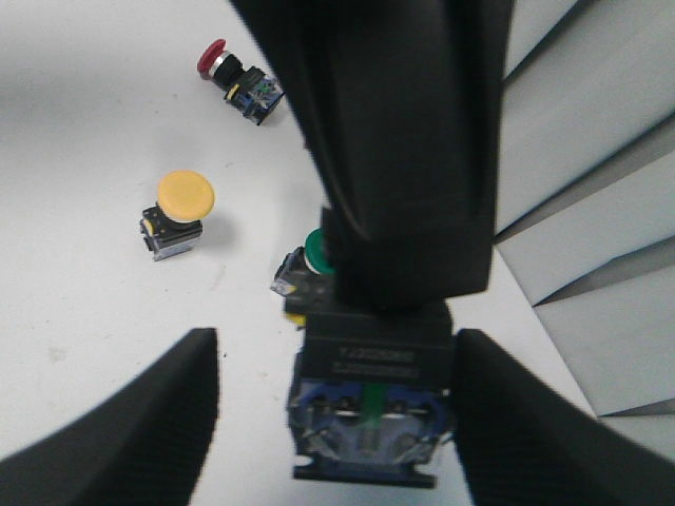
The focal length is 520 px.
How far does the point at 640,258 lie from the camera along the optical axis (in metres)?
0.453

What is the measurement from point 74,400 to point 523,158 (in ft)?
1.426

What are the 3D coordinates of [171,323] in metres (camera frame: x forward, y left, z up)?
(0.390, 0.122, -0.062)

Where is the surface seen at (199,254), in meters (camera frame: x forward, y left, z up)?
(0.423, 0.109, -0.011)

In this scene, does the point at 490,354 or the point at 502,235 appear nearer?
the point at 490,354

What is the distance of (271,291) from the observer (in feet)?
1.441

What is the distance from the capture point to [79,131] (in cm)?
41.9

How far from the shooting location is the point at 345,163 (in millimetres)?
90

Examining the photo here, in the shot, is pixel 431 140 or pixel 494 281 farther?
pixel 494 281

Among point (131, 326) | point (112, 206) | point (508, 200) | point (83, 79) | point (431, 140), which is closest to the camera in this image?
point (431, 140)

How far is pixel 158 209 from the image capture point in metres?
0.381

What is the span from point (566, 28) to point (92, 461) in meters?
0.519

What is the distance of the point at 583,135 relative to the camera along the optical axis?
0.451 metres

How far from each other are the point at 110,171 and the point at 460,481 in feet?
1.268

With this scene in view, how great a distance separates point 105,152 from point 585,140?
1.320 feet

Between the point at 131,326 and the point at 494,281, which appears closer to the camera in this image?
the point at 131,326

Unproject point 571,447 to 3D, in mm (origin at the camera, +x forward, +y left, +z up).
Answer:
(70, -32, -28)

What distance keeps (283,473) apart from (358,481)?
0.937ft

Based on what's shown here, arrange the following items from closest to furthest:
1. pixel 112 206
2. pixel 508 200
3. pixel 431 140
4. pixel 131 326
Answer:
pixel 431 140 < pixel 131 326 < pixel 112 206 < pixel 508 200

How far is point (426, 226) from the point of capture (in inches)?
3.70

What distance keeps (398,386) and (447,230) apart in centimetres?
4.0

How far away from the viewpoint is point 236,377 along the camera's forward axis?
1.300ft

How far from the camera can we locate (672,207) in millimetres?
404
